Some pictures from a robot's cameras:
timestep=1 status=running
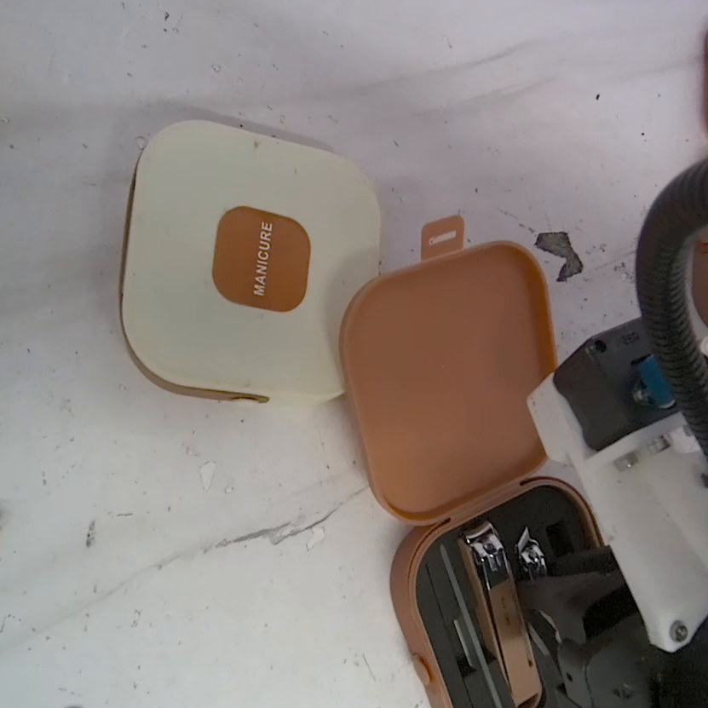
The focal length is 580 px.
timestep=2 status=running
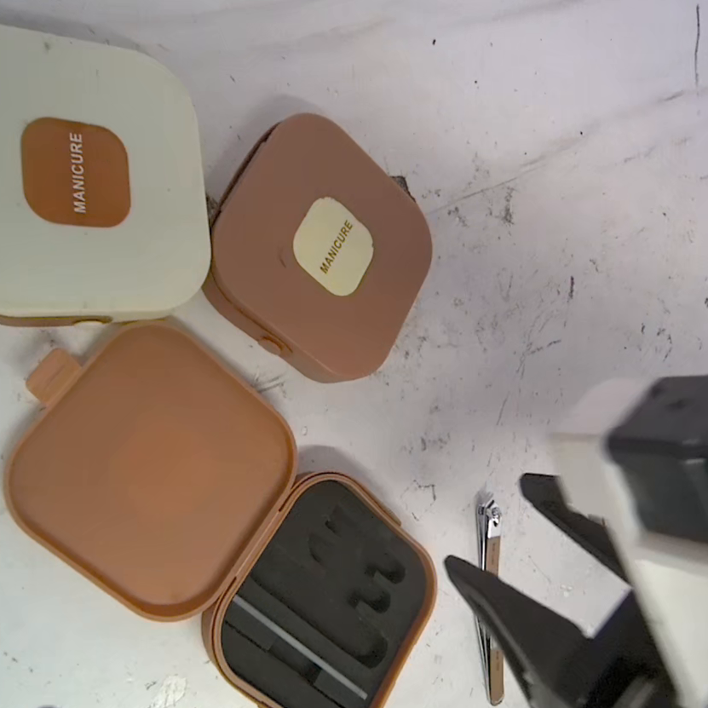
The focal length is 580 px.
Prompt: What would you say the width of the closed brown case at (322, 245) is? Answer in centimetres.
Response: 10.8 cm

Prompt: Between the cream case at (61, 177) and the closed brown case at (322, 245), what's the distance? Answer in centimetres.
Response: 11.8 cm

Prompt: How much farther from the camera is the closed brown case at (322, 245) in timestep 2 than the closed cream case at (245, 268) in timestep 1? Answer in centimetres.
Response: 4.8 cm

